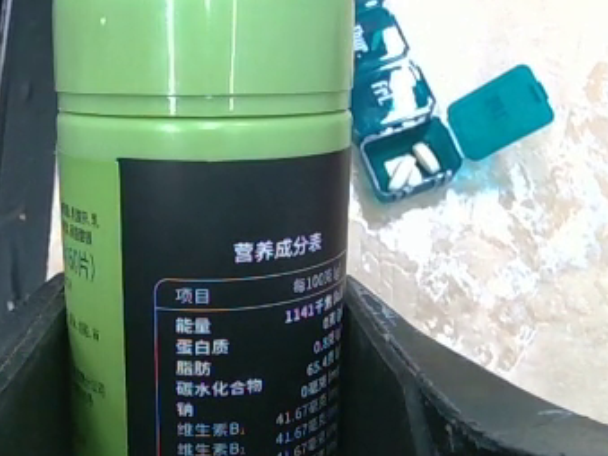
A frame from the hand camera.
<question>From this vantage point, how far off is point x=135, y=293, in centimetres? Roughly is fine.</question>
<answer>Depth: 10 centimetres.</answer>
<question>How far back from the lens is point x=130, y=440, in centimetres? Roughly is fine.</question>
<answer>About 11 centimetres.</answer>
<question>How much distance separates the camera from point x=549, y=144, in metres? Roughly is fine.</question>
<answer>I'd say 0.34 metres.</answer>
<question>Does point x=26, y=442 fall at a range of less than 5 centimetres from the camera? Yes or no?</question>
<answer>No</answer>
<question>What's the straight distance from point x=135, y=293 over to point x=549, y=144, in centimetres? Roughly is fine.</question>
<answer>Approximately 28 centimetres.</answer>
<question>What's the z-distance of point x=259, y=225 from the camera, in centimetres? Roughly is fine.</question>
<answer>Around 10 centimetres.</answer>
